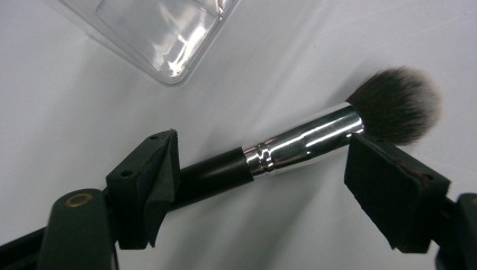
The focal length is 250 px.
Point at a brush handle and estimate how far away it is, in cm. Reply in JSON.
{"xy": [217, 174], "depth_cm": 10.4}
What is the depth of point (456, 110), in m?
0.119
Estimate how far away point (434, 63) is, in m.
0.121
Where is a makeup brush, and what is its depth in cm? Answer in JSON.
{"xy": [389, 109], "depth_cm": 9.8}
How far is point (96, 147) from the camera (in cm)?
11.9
